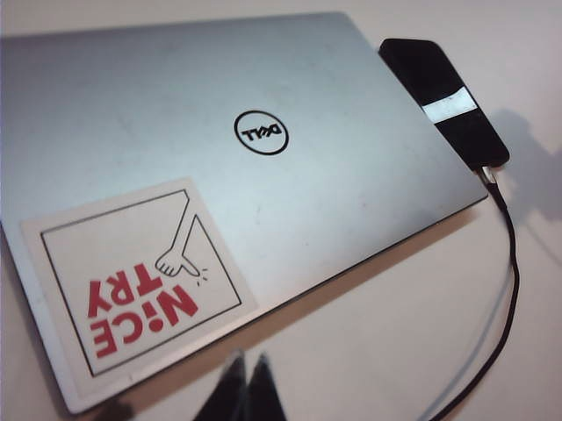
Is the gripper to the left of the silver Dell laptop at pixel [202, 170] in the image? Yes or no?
no
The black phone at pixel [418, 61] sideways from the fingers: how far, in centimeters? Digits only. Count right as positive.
+14.0
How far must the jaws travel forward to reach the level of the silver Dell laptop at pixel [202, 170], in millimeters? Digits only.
167
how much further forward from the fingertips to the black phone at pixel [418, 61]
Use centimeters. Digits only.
37.4
